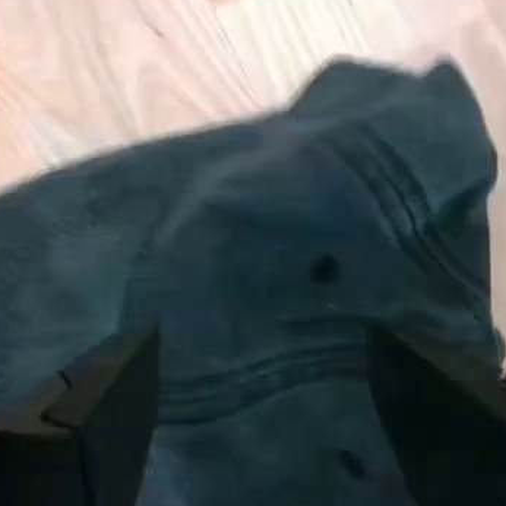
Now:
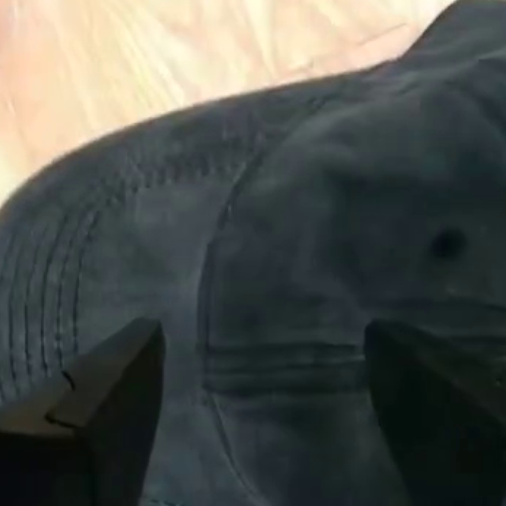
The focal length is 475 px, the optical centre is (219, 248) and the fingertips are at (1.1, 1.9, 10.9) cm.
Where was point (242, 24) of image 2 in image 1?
[120, 109]
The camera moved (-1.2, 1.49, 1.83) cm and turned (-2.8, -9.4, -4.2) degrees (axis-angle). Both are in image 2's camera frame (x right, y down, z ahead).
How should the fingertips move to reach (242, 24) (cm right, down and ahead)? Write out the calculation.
In image 1: (120, 109)
Lens distortion: small
Without the rotation = (120, 109) rotated by (2.8, 9.4, 4.2) degrees = (210, 82)
Disparity in y = 82 - 24 = 58 px
Pixels from centre = 82 - 248 = -166 px
Depth = (focal length * move down - pixels from centre * move ahead) / disparity = (475 * 1.49 - (-166) * 1.83) / 58 = (707.75 - (-303.78)) / 58 = 1011.53 / 58 = 17.4 cm
Right of the camera = (x - centre x) * depth / focal length = (242 - 219) * 17.4 / 475 = 0.8 cm
Down from the camera = (y - centre y) * depth / focal length = (24 - 248) * 17.4 / 475 = -8.2 cm
From the fingertips = (right, down, depth) - fingertips = (0.8, -8.2, 17.4) - (1.1, 1.9, 10.9) = (-0.3, -10.1, 6.5) cm
Would the fingertips close on that exact spot? no
